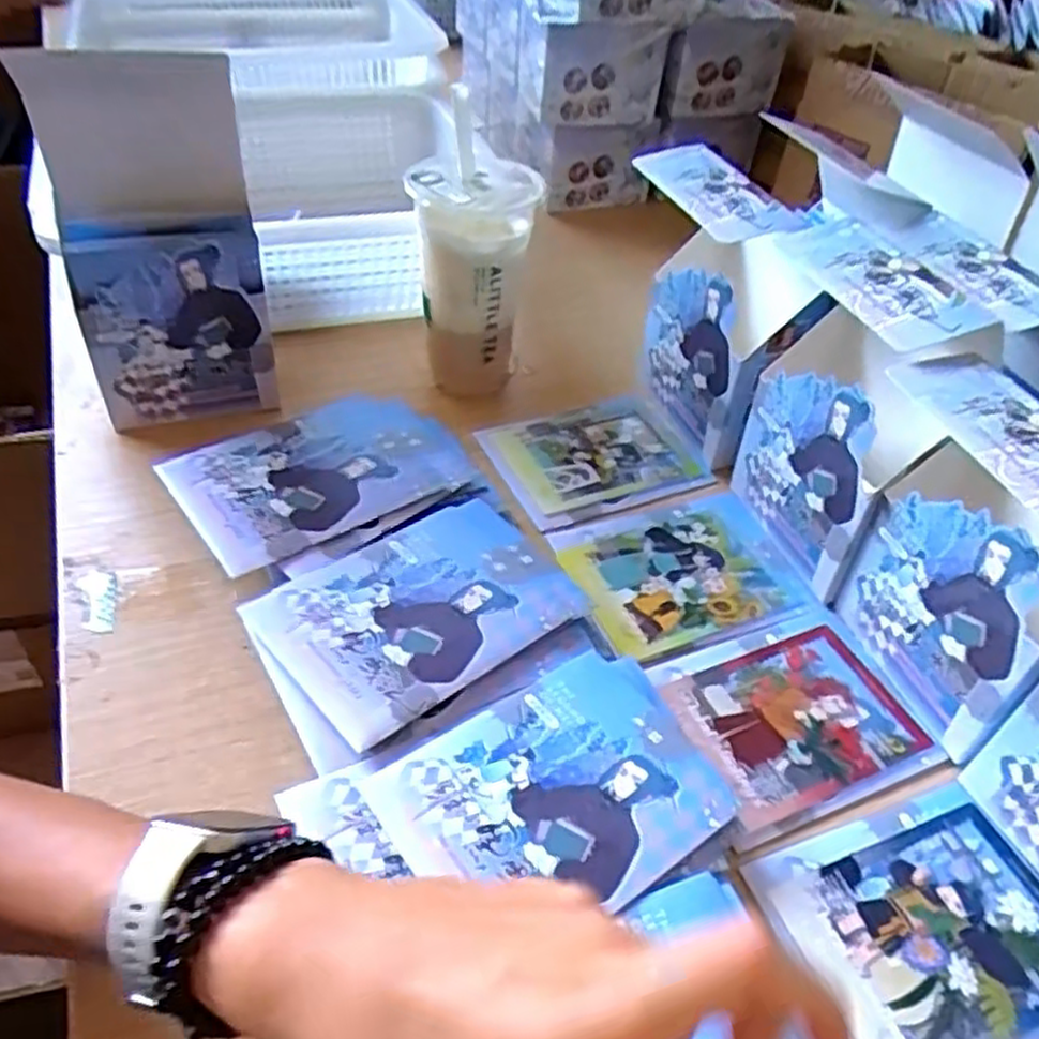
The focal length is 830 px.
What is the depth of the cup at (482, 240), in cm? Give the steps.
Edges: (459, 82), (502, 387)
Actual size ≈ 22.1 cm
Size in the image = sqrt((502 - 459)^2 + (387 - 82)^2) = 308 px
Distance = focal length * actual size / size in the image = 830 * 22.1 / 308 = 59.6 cm
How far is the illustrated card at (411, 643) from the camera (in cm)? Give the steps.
Edges: (293, 681), (527, 536)
Actual size ≈ 14.9 cm
Size in the image = sqrt((527 - 293)^2 + (681 - 536)^2) = 275 px
Distance = focal length * actual size / size in the image = 830 * 14.9 / 275 = 45.0 cm
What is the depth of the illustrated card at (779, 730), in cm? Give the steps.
Edges: (730, 845), (944, 750)
Actual size ≈ 12.8 cm
Size in the image = sqrt((944 - 730)^2 + (845 - 750)^2) = 234 px
Distance = focal length * actual size / size in the image = 830 * 12.8 / 234 = 45.4 cm
